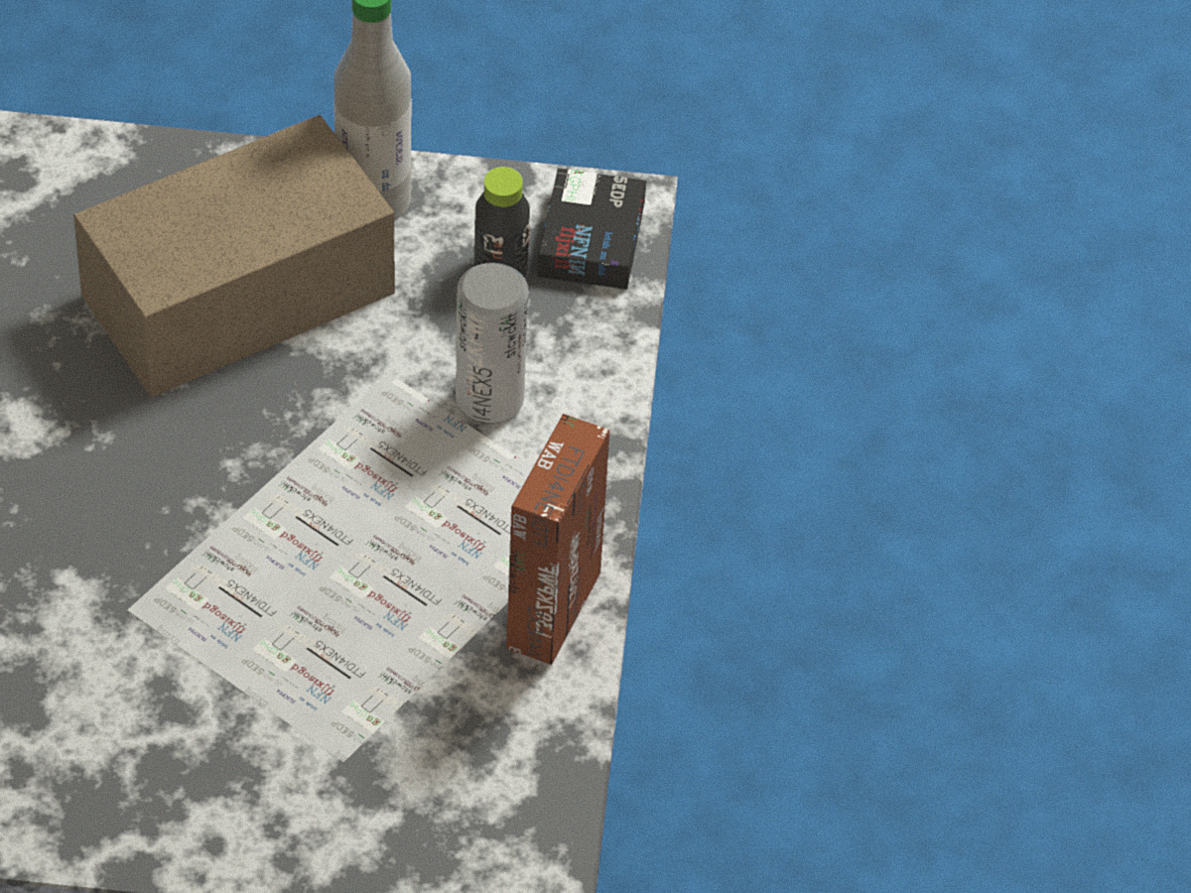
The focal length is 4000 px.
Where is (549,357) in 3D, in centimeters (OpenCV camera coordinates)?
(-3.6, -6.9, 311.6)

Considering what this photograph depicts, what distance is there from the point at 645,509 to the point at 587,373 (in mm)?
1023

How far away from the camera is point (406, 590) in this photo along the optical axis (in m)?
2.970

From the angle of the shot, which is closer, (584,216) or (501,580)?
(501,580)

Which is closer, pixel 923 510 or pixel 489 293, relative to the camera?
pixel 489 293

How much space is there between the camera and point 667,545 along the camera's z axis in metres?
4.093

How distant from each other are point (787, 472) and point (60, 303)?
3.958 feet

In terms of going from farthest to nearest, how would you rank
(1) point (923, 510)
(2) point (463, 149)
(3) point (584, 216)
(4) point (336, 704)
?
(2) point (463, 149) > (1) point (923, 510) > (3) point (584, 216) > (4) point (336, 704)

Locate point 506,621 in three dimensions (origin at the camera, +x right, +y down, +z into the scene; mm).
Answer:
(-66, 129, 2956)

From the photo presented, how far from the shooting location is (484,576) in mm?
2981

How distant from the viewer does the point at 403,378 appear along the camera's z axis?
309.7cm

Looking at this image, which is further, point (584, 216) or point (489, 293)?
point (584, 216)

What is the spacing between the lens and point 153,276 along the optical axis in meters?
3.025

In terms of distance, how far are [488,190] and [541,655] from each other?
15.24 inches

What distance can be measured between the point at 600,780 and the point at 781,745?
1.089 meters

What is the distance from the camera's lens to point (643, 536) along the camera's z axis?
13.449 feet

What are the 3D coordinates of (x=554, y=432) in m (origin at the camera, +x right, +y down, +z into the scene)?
(-0.029, -0.010, 2.848)

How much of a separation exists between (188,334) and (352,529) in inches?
7.84

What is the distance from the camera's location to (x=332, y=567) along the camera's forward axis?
2981mm

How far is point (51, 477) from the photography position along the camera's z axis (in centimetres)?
302.4

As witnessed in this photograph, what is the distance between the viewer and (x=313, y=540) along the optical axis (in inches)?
117.95

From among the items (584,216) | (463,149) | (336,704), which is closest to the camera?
(336,704)

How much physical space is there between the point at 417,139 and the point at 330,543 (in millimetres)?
1496
